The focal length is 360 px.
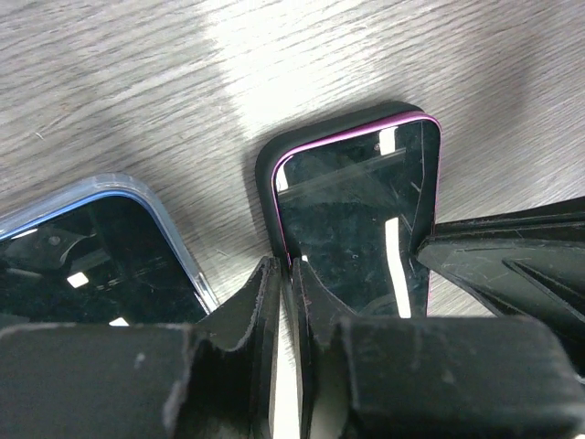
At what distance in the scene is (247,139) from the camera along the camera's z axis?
128 millimetres

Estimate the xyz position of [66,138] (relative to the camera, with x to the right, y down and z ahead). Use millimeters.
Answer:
(-66, -24, 104)

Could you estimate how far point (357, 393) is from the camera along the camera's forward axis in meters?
0.032

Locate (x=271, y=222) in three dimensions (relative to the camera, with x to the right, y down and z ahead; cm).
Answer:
(-0.8, 0.0, 13.8)

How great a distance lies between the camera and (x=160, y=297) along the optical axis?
12.9 cm

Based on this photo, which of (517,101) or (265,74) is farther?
(517,101)

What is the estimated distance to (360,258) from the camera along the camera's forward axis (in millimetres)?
161

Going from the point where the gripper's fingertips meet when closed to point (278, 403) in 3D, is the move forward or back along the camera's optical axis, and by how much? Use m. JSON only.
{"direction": "forward", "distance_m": 0.062}

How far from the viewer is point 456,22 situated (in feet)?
0.467

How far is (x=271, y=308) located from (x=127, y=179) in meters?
0.058

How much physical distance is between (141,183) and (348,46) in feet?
0.281

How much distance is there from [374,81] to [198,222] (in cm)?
8.6

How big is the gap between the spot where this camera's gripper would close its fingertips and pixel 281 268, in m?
0.003

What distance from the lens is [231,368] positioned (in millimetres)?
47

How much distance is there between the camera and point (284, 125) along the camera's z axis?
13.1cm

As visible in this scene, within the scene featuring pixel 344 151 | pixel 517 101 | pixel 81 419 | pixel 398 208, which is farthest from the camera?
pixel 517 101

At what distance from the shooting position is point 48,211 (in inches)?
3.91

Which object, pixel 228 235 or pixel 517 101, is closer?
pixel 228 235

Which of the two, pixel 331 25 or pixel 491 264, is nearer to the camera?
pixel 331 25

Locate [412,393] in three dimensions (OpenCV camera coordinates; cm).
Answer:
(1.0, 1.5, 3.1)

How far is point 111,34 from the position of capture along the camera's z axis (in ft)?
0.318

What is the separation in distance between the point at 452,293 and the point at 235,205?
0.173 meters

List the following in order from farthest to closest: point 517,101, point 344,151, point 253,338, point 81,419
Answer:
point 517,101
point 344,151
point 253,338
point 81,419

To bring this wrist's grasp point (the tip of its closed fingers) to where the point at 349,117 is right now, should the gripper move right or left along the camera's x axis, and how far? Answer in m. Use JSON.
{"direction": "right", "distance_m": 0.025}

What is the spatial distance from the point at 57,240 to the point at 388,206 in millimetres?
120

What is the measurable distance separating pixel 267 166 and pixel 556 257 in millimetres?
109

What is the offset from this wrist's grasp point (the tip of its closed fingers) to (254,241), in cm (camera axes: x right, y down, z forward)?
(-1.3, -1.0, 0.0)
